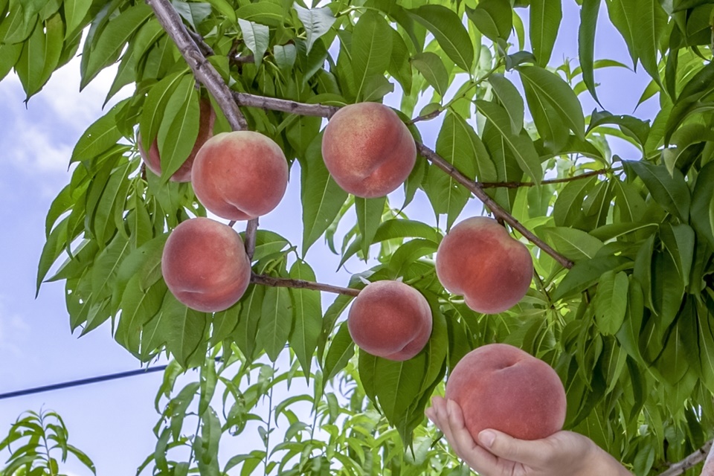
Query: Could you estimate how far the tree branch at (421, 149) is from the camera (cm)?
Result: 91
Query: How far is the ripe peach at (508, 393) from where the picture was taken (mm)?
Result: 789
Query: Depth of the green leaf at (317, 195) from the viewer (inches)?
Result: 36
